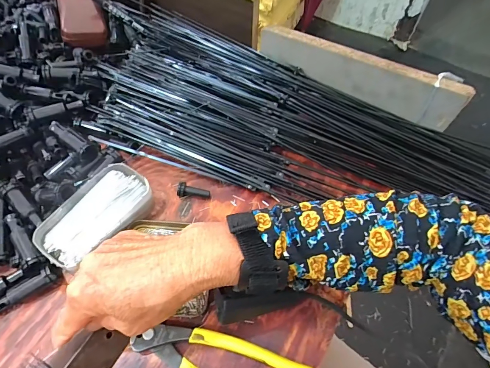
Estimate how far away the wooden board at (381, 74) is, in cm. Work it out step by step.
Endpoints: (260, 43), (463, 108)
Real size ≈ 28.5 cm
Apparent size = √((463 - 260)² + (108 - 43)²) = 213 px
Focal length ≈ 320 px
Depth = focal length · real size / apparent size = 320 · 28.5 / 213 = 42.8 cm
